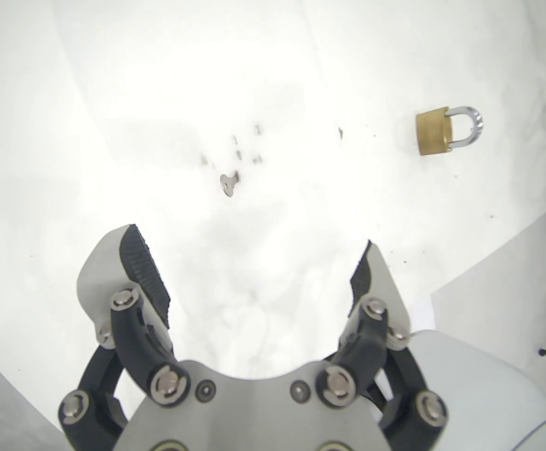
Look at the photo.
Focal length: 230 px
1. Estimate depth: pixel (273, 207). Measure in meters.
It's about 0.223 meters away.
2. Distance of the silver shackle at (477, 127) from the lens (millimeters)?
201 millimeters.
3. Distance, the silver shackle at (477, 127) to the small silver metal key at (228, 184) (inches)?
The distance is about 9.1 inches.
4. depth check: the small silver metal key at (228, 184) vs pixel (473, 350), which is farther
Pixel (473, 350).
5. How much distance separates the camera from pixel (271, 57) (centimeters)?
I'd say 19.9 centimeters.
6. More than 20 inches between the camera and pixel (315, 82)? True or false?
False.
